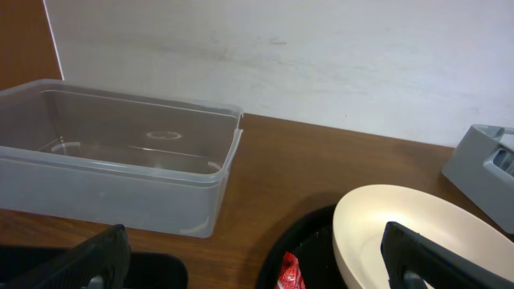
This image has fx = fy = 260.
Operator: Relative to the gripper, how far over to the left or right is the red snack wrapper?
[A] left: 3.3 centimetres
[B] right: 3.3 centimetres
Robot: [B]
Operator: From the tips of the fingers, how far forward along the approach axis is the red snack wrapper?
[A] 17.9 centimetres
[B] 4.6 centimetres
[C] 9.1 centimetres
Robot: [C]
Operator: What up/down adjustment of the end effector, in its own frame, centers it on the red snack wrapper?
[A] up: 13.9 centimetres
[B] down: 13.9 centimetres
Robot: [B]
